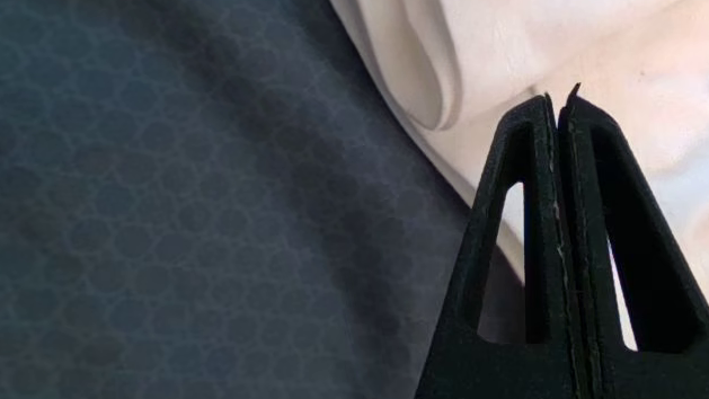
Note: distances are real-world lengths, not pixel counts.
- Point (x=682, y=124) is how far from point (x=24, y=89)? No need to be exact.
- 174 mm
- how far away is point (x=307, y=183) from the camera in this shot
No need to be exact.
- 171 mm
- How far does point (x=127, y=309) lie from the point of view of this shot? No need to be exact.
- 158 mm
